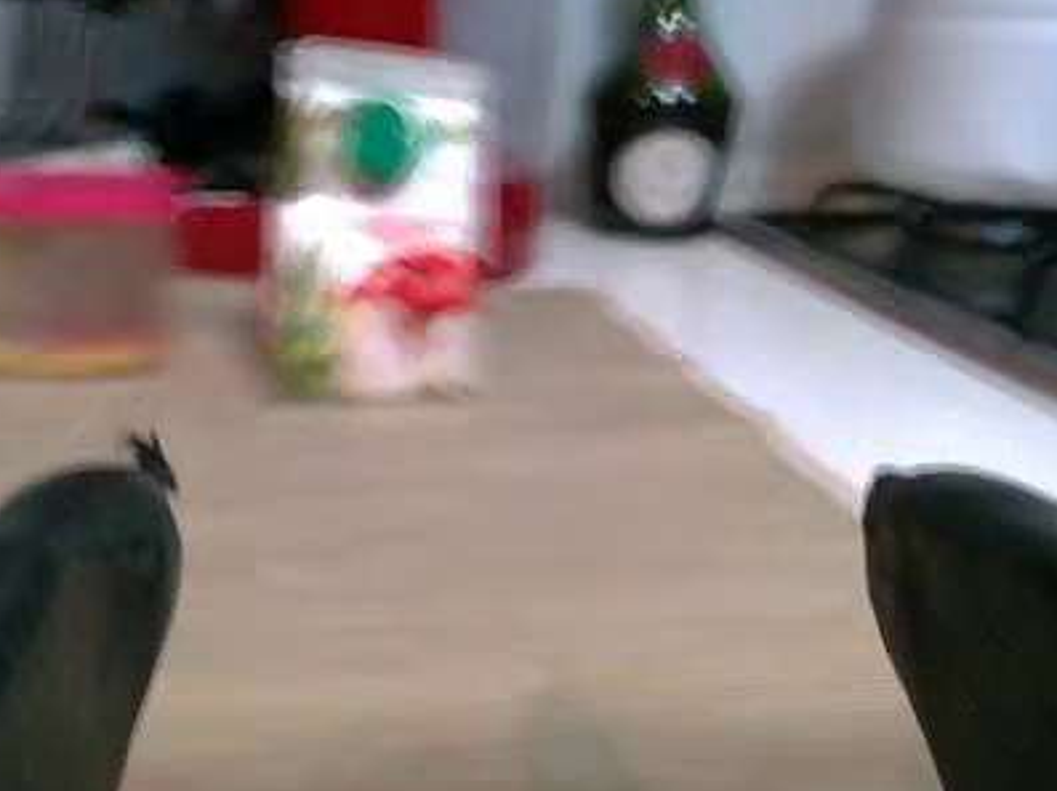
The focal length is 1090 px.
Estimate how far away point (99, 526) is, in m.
0.083
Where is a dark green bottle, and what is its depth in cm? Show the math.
Pixel: (666, 102)
Endpoints: (595, 89), (733, 93)
Span in the image = √((733 - 595)² + (93 - 89)²) = 138 px
Real span ≈ 8.6 cm
Depth = focal length × real span / span in the image = 1090 × 8.6 / 138 = 67.9 cm
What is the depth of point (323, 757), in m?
0.213
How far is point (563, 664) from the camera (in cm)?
22.9
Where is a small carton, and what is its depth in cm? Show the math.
Pixel: (376, 270)
Endpoints: (363, 399), (383, 48)
Span in the image = √((383 - 363)² + (399 - 48)²) = 352 px
Real span ≈ 12.2 cm
Depth = focal length × real span / span in the image = 1090 × 12.2 / 352 = 37.8 cm
